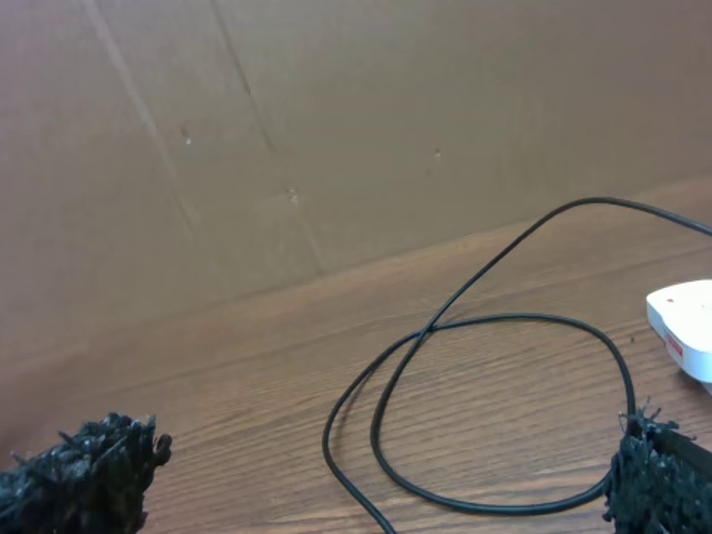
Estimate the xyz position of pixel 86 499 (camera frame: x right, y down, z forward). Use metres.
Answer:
(-0.042, 0.036, 0.078)

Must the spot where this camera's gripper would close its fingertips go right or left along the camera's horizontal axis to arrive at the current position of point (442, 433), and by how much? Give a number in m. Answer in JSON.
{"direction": "right", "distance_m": 0.056}

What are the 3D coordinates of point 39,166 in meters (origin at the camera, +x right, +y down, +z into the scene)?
(-0.414, -0.132, 0.655)

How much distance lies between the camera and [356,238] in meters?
0.645

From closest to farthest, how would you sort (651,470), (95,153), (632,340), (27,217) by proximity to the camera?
(651,470), (632,340), (95,153), (27,217)

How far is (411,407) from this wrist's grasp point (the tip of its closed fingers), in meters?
0.294

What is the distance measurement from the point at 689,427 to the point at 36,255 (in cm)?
79.8

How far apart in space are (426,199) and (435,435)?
34.2cm

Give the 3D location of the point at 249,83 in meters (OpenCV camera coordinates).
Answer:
(-0.124, -0.217, 0.577)

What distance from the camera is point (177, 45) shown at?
22.37 inches

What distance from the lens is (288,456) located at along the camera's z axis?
377mm

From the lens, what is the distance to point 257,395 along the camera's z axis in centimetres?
46.8

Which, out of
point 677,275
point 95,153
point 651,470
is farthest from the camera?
point 95,153

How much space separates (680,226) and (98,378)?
0.697 metres

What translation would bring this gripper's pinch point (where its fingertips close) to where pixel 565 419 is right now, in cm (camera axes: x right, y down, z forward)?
(13.4, 6.7, 21.7)

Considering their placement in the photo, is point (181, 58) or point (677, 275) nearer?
point (677, 275)

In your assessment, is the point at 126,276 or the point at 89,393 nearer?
the point at 89,393

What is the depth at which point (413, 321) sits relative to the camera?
48.6 centimetres

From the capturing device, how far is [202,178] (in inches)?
25.01

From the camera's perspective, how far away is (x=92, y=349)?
72.4 centimetres

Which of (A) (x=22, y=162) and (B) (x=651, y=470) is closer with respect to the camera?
(B) (x=651, y=470)

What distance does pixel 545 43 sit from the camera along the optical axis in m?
0.518

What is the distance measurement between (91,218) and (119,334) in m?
0.179

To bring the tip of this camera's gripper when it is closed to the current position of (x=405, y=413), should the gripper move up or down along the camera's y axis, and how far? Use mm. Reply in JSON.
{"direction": "down", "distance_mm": 79}

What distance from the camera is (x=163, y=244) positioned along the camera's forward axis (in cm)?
68.3

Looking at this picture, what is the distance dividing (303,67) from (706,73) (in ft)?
1.500

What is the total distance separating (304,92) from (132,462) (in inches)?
21.31
